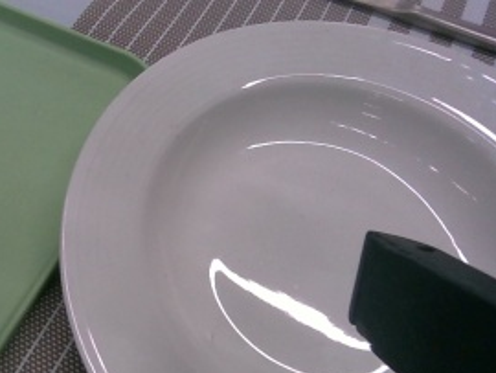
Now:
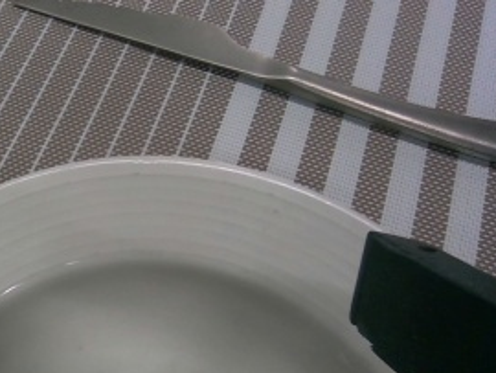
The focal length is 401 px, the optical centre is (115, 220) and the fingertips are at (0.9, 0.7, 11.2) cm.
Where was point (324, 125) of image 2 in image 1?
[438, 44]
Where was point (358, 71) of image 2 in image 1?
[466, 11]
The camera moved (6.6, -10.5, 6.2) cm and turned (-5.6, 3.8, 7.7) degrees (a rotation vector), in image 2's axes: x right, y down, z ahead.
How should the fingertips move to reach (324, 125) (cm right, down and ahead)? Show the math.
Same point in image 1: (438, 44)
Lens distortion: small
Without the rotation = (438, 44) rotated by (5.6, -3.8, -7.7) degrees = (383, -36)
Parallax in y = -36 - 125 = -161 px
Pixels from centre = -36 - 220 = -256 px
Depth = (focal length * move down - pixels from centre * move ahead) / parallax = (401 * (-10.5) - (-256) * 6.2) / (-161) = (-4210.5 - (-1587.2)) / (-161) = -2623.3 / (-161) = 16.3 cm
Right of the camera = (x - centre x) * depth / focal length = (324 - 115) * 16.3 / 401 = 8.5 cm
Down from the camera = (y - centre y) * depth / focal length = (125 - 220) * 16.3 / 401 = -3.9 cm
Offset = (right, down, depth) - fingertips = (8.5, -3.9, 16.3) - (0.9, 0.7, 11.2) = (7.6, -4.6, 5.1) cm
Between the fingers? no
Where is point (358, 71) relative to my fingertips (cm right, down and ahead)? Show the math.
Same point in image 1: (466, 11)
Lens distortion: small
Without the rotation = (466, 11) rotated by (5.6, -3.8, -7.7) degrees = (408, -74)
Parallax in y = -74 - 71 = -145 px
Pixels from centre = -74 - 220 = -294 px
Depth = (focal length * move down - pixels from centre * move ahead) / parallax = (401 * (-10.5) - (-294) * 6.2) / (-145) = (-4210.5 - (-1822.8)) / (-145) = -2387.7 / (-145) = 16.5 cm
Right of the camera = (x - centre x) * depth / focal length = (358 - 115) * 16.5 / 401 = 10.0 cm
Down from the camera = (y - centre y) * depth / focal length = (71 - 220) * 16.5 / 401 = -6.1 cm
Offset = (right, down, depth) - fingertips = (10.0, -6.1, 16.5) - (0.9, 0.7, 11.2) = (9.1, -6.8, 5.3) cm
Between the fingers? no
